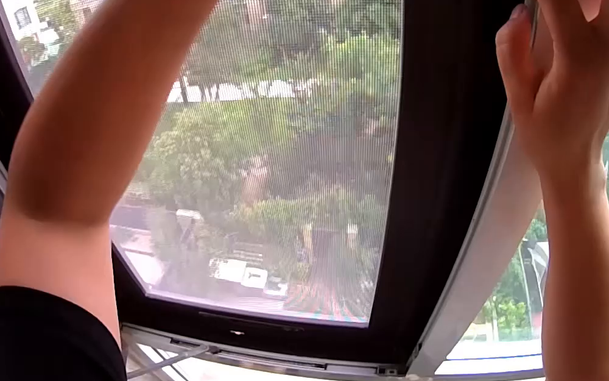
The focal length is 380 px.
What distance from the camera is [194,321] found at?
0.70m

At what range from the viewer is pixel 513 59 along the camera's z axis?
0.18 meters

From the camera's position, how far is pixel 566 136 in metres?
0.17

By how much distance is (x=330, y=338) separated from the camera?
602 mm

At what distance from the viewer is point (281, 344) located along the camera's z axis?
0.63 metres
